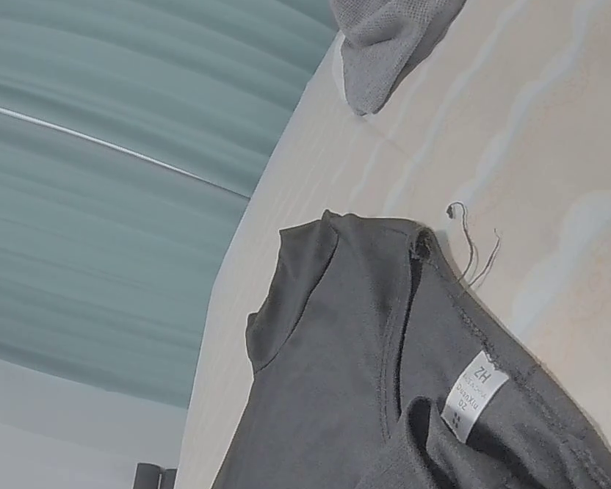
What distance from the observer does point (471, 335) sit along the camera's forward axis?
133mm

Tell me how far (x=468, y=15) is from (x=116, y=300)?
7.357 ft

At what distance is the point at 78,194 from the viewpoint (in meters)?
1.78

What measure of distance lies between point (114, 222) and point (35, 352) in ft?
3.66

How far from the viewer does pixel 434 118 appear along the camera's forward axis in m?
0.25

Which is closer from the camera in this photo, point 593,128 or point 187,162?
point 593,128

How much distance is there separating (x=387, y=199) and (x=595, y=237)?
16.9 cm

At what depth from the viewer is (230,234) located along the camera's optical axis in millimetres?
1920

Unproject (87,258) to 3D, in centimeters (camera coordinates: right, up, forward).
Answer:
(-116.3, -2.6, 196.0)

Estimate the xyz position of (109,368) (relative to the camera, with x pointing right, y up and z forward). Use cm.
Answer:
(-133.8, -75.7, 237.0)

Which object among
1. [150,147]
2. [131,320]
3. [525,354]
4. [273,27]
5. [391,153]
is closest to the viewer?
[525,354]

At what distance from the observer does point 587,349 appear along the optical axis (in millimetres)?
88

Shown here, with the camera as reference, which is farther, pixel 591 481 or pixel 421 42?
pixel 421 42

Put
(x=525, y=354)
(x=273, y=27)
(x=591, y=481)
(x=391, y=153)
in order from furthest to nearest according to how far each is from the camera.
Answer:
(x=273, y=27)
(x=391, y=153)
(x=525, y=354)
(x=591, y=481)

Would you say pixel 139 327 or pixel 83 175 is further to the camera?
pixel 139 327

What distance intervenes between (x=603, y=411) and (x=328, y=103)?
651 millimetres

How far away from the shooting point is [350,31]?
35.3cm

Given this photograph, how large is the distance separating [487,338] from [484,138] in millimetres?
111

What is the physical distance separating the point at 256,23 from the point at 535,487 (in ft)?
5.53

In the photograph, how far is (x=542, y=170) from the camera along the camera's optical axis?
5.40 inches

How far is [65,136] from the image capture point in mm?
1628

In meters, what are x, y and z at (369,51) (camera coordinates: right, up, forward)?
(0.054, 0.185, 0.355)

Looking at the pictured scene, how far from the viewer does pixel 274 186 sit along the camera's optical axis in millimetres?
907
